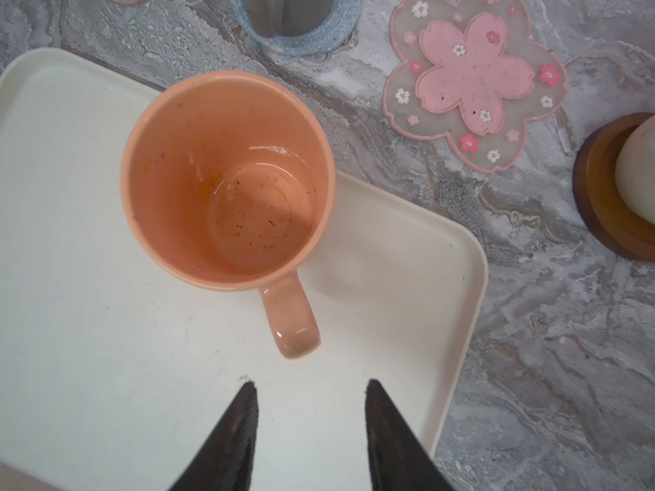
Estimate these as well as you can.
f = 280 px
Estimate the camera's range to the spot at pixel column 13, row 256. From the lens, the spot at pixel column 13, row 256 is about 18.6 cm away.
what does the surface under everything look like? It's a grey surface with a veined, marble-like pattern.
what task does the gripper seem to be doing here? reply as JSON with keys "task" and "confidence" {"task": "picking up or placing a mug on a tray", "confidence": "medium"}
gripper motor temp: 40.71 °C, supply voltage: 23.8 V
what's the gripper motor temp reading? The gripper motor temp is 40.71 °C.
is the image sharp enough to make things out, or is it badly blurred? It's sharp enough to make things out clearly.
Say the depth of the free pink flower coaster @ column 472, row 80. The photo places the free pink flower coaster @ column 472, row 80 at a depth of 23.3 cm.
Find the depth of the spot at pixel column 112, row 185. From where the picture was taken, the spot at pixel column 112, row 185 is about 19.7 cm away.
